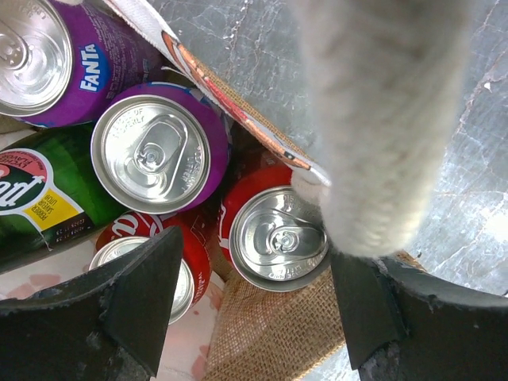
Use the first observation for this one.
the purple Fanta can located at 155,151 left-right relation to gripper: left
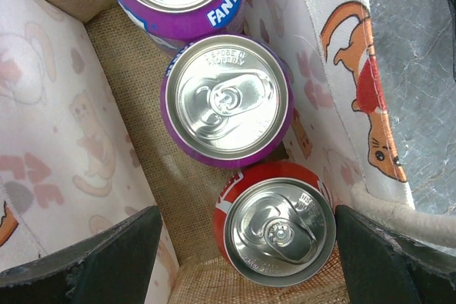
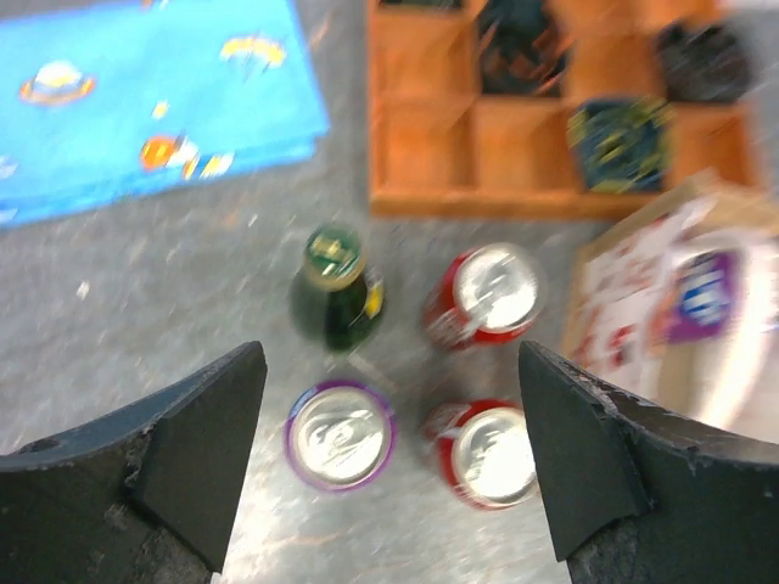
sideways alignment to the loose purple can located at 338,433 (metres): left: 0.030
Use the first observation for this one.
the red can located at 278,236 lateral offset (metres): right: 0.011
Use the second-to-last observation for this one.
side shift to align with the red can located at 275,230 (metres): right: 0.014
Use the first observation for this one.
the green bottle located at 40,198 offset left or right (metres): left: 0.098
